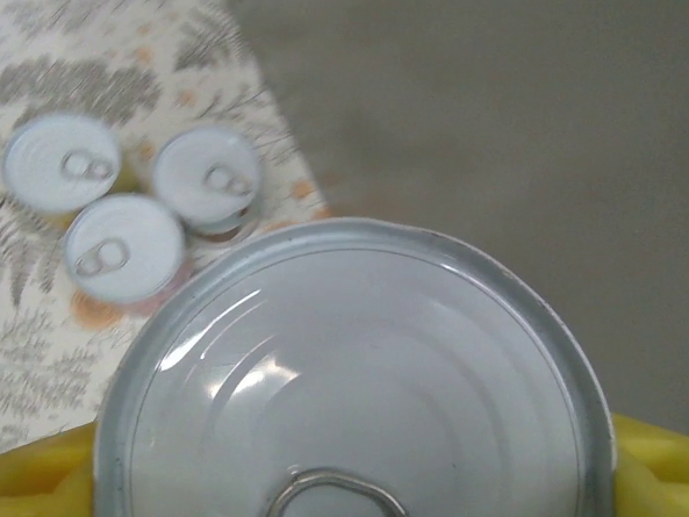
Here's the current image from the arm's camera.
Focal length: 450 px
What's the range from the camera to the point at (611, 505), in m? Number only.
0.06
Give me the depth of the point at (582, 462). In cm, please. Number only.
7
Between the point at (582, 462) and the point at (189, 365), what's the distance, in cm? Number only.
6
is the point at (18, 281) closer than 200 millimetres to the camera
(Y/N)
N.
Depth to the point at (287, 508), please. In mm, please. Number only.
72
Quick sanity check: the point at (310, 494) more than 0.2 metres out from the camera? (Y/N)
N.
